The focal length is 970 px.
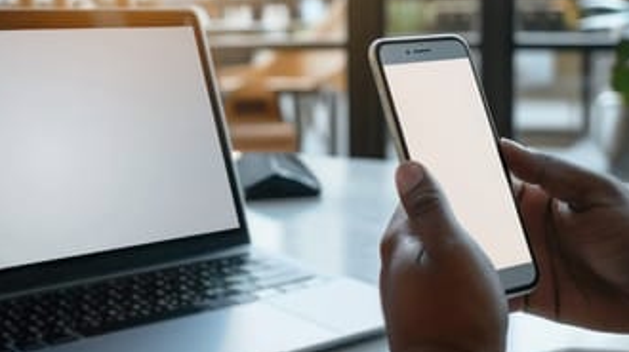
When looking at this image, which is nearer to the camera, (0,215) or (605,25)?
(0,215)

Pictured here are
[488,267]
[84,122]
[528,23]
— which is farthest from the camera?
[528,23]

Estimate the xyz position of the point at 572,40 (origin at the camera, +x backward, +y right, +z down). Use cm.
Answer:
(-318, 85, -45)

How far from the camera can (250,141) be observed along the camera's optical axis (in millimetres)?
3277

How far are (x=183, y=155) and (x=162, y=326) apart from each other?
23cm

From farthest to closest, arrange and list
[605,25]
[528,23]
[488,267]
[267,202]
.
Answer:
[528,23] > [605,25] > [267,202] > [488,267]

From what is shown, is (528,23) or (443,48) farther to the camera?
(528,23)

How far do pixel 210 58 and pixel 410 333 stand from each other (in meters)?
0.46

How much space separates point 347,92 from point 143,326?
272 cm

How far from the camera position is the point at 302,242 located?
37.6 inches

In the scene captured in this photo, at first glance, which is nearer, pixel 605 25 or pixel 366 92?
pixel 605 25

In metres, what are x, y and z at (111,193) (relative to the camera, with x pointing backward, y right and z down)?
(-0.82, -0.17, 0.01)

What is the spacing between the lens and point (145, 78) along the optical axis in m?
0.87

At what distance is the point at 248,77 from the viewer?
14.7 ft

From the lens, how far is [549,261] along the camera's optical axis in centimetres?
74

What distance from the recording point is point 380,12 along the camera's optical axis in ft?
10.7

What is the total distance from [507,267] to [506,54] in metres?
2.55

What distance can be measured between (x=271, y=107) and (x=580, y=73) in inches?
48.3

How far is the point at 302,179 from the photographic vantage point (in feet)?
3.86

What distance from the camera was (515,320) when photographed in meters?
0.73

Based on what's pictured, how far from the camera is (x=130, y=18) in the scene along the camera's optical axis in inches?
34.9

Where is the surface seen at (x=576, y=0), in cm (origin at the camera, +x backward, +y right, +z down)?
(-322, 87, -59)

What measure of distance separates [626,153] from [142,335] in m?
2.86
